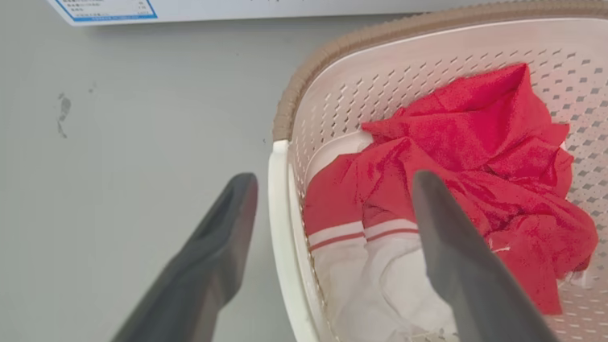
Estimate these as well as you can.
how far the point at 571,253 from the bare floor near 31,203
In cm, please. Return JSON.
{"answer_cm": 47.9}
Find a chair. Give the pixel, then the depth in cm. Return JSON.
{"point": null, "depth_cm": null}
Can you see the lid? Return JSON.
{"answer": false}
